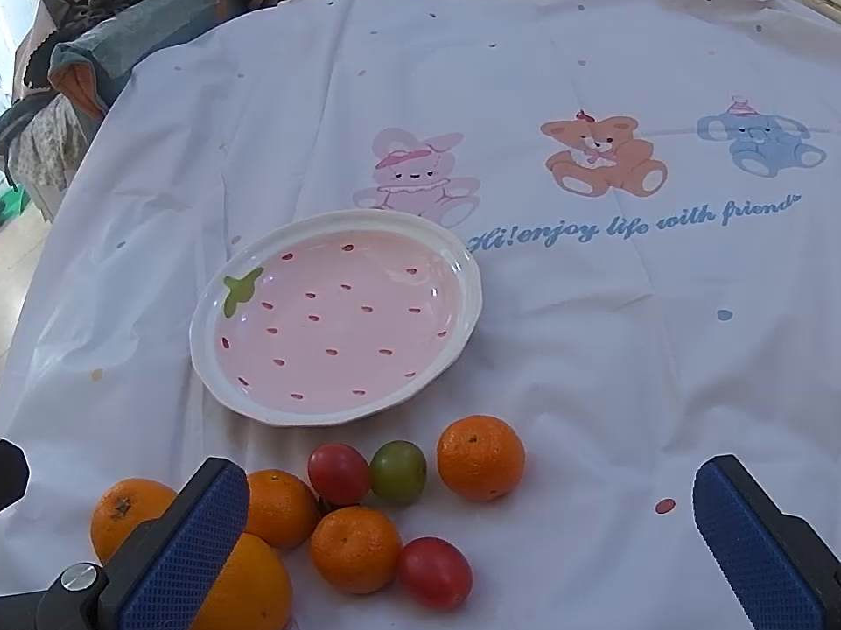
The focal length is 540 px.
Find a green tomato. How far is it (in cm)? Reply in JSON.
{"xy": [398, 466], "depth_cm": 26.3}
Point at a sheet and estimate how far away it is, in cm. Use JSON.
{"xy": [826, 265], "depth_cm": 32.2}
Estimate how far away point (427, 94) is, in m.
0.579
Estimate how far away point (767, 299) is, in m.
0.315
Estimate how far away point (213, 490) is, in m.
0.096
